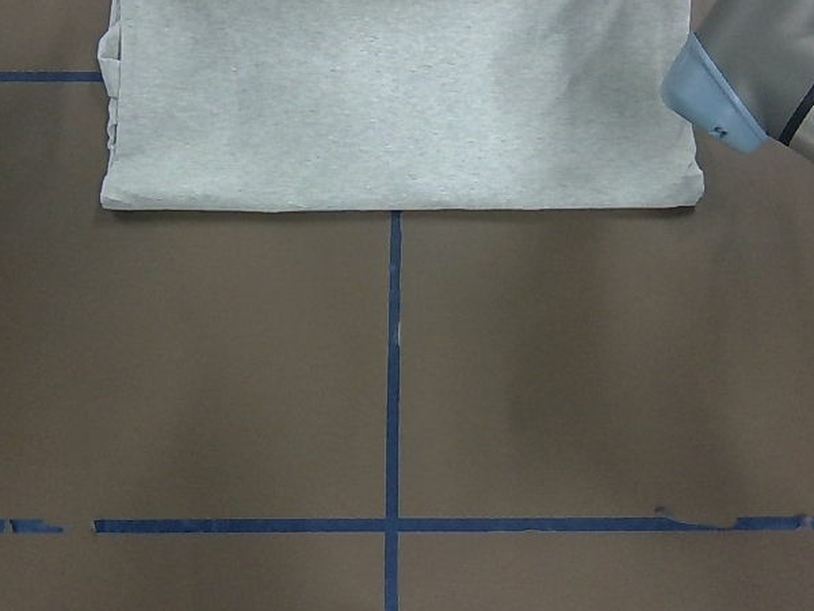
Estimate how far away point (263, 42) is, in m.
0.899
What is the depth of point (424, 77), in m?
0.894
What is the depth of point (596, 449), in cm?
78.5
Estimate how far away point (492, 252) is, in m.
0.836
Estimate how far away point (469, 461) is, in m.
0.777
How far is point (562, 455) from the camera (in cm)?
78.0
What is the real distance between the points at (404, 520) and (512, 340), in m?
0.173
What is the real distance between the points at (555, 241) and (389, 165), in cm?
16.4
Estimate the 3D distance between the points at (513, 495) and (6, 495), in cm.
40.9
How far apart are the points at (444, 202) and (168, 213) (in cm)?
24.8
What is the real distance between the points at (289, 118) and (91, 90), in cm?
19.2
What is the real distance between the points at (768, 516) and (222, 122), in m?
0.577
